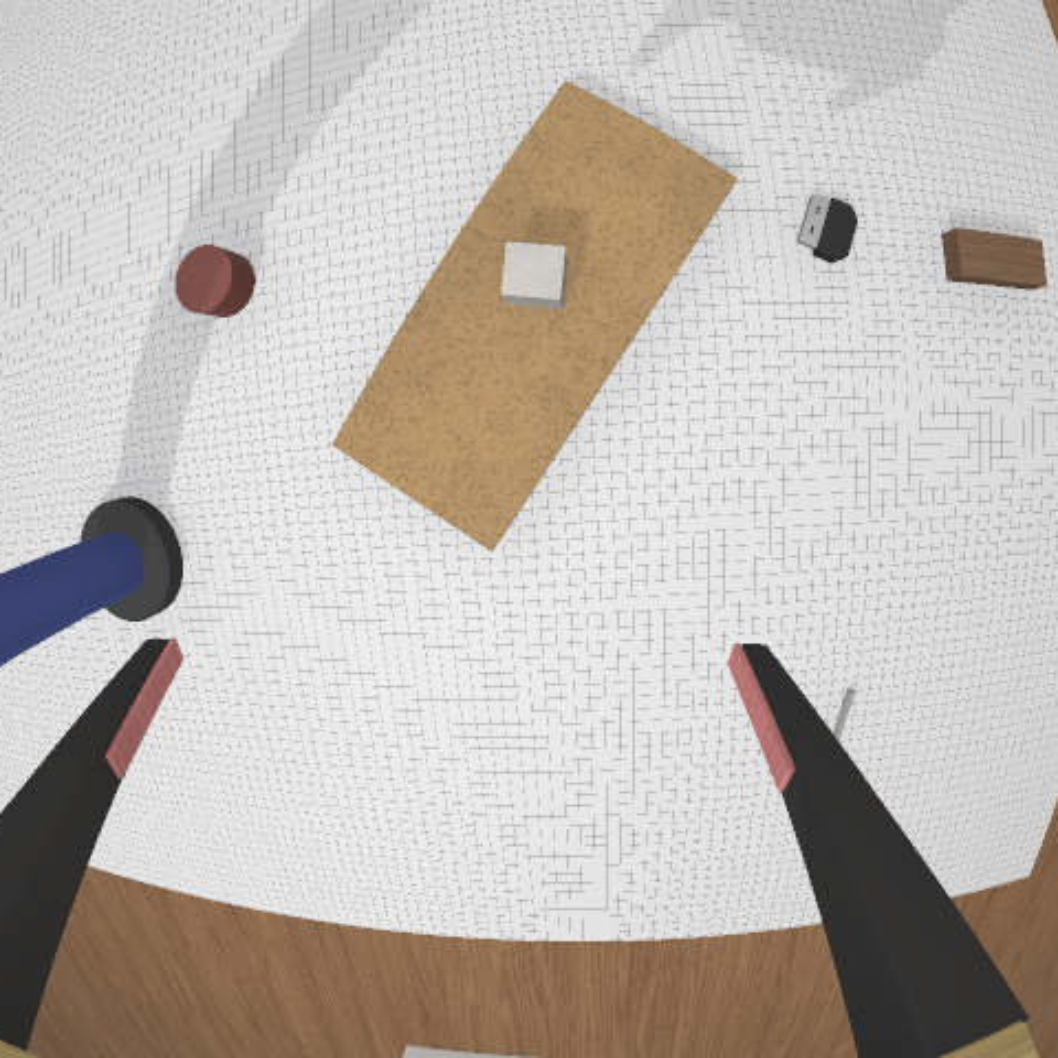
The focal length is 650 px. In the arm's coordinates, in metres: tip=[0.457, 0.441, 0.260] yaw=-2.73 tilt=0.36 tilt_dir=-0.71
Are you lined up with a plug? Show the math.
Plug: pixel (827, 228)
Spot straight below the gripper: (550, 476)
Offset right in the picture: about 0.159 m
Offset up in the picture: about 0.151 m
Picture right, in the arm's axes = (cos(yaw), sin(yaw)) = (cos(-2.73), sin(-2.73)) = (-0.916, -0.400)
Picture up, in the arm's axes = (-sin(yaw), cos(yaw)) = (0.400, -0.916)
Move = offset right * picture right + offset up * picture up = 0.159 * (-0.916, -0.400) + 0.151 * (0.400, -0.916) = (-0.085, -0.202) m
New position = tip + move = (0.457, 0.441) + (-0.085, -0.202) = (0.372, 0.239) m
Length of the move = sqrt((-0.085)^2 + (-0.202)^2) = 0.219 m
Lined up (within 0.02 m)? 0.219 >= 0.02, so no
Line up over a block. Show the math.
Block: pixel (534, 274)
Spot straight below the gripper: (550, 476)
Offset right in the picture: about -0.005 m
Offset up in the picture: about 0.106 m
Picture right, in the arm's axes = (cos(yaw), sin(yaw)) = (cos(-2.73), sin(-2.73)) = (-0.916, -0.400)
Picture up, in the arm's axes = (-sin(yaw), cos(yaw)) = (0.400, -0.916)
Move = offset right * picture right + offset up * picture up = -0.005 * (-0.916, -0.400) + 0.106 * (0.400, -0.916) = (0.047, -0.095) m
New position = tip + move = (0.457, 0.441) + (0.047, -0.095) = (0.504, 0.346) m
Length of the move = sqrt(0.047^2 + (-0.095)^2) = 0.106 m
Lined up already (within 0.02 m)? 0.106 >= 0.02, so no
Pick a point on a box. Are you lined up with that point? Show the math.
Box: pixel (532, 366)
Spot straight below the gripper: (550, 476)
Offset right in the picture: about -0.009 m
Offset up in the picture: about 0.062 m
Picture right, in the arm's axes = (cos(yaw), sin(yaw)) = (cos(-2.73), sin(-2.73)) = (-0.916, -0.400)
Picture up, in the arm's axes = (-sin(yaw), cos(yaw)) = (0.400, -0.916)
Move = offset right * picture right + offset up * picture up = -0.009 * (-0.916, -0.400) + 0.062 * (0.400, -0.916) = (0.033, -0.053) m
New position = tip + move = (0.457, 0.441) + (0.033, -0.053) = (0.490, 0.388) m
Length of the move = sqrt(0.033^2 + (-0.053)^2) = 0.062 m
Lined up (within 0.02 m)? 0.062 >= 0.02, so no
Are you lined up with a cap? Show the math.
Cap: pixel (214, 281)
Spot straight below the gripper: (550, 476)
Offset right in the picture: about -0.201 m
Offset up in the picture: about 0.120 m
Picture right, in the arm's axes = (cos(yaw), sin(yaw)) = (cos(-2.73), sin(-2.73)) = (-0.916, -0.400)
Picture up, in the arm's axes = (-sin(yaw), cos(yaw)) = (0.400, -0.916)
Move = offset right * picture right + offset up * picture up = -0.201 * (-0.916, -0.400) + 0.120 * (0.400, -0.916) = (0.232, -0.030) m
New position = tip + move = (0.457, 0.441) + (0.232, -0.030) = (0.689, 0.411) m
Length of the move = sqrt(0.232^2 + (-0.030)^2) = 0.234 m
Lined up (within 0.02 m)? 0.234 >= 0.02, so no
